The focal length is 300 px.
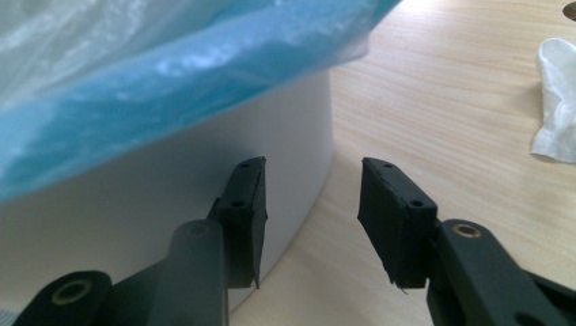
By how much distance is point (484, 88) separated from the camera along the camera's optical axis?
8.68 inches

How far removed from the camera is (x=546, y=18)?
0.861 feet

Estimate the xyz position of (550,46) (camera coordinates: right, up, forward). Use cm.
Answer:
(16.6, 7.3, 18.5)

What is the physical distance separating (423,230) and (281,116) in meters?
0.069

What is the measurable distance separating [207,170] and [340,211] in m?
0.108

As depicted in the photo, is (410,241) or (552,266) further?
(552,266)

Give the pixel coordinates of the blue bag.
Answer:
[170, 75]

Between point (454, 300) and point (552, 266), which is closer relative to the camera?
point (454, 300)

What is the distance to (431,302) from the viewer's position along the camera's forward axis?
0.070 meters

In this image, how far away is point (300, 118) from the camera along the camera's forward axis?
14.0 centimetres

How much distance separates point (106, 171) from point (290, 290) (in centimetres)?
11.5

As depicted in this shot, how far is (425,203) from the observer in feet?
0.240

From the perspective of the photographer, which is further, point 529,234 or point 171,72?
point 529,234

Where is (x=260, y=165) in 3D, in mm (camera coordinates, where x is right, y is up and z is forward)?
(-9, -1, 98)

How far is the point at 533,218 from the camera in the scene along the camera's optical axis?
6.06 inches

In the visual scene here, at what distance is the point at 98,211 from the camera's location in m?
0.073

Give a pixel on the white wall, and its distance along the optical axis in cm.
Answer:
(135,184), 9.2 cm

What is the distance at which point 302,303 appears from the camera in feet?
0.492

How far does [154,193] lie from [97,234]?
0.017 m
